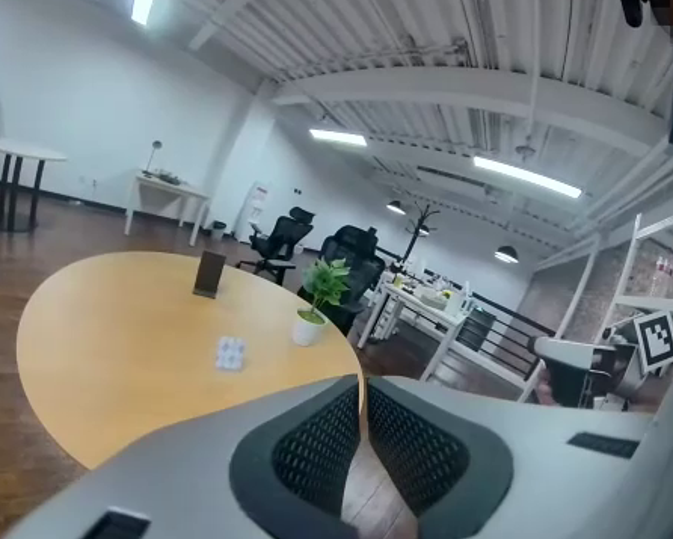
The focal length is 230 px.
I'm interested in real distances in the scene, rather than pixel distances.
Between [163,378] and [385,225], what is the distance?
5.454 m

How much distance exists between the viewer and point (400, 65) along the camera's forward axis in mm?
1907

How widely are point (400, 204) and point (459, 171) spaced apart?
1.864 meters

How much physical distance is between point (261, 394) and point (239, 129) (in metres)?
4.277

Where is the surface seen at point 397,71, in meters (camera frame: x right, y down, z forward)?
(0.623, -2.171, 1.923)

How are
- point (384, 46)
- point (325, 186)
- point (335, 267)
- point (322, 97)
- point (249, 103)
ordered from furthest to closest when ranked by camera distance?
point (325, 186) > point (249, 103) > point (322, 97) > point (384, 46) > point (335, 267)

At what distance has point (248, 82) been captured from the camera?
123.22 inches

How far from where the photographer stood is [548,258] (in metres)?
3.953

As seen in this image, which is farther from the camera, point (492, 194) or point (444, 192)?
point (444, 192)

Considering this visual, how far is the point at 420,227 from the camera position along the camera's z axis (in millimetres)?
2462

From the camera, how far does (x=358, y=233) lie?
164.6 centimetres

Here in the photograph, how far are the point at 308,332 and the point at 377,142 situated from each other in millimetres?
4667

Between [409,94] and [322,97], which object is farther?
[322,97]

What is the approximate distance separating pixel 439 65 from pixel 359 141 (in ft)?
5.380

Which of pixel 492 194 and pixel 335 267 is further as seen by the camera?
pixel 492 194

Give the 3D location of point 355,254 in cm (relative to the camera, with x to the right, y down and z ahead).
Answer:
(13.6, -11.1, 164.8)

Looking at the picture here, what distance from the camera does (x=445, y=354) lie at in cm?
310.4

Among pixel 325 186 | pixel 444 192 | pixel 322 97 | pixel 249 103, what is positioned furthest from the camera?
pixel 325 186

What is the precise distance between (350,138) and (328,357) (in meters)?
3.353

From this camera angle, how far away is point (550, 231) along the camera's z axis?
3.579m

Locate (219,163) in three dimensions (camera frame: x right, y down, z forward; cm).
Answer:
(-210.3, -183.2, 361.0)

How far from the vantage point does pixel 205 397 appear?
16.32 inches

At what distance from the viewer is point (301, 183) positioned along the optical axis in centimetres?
510.3
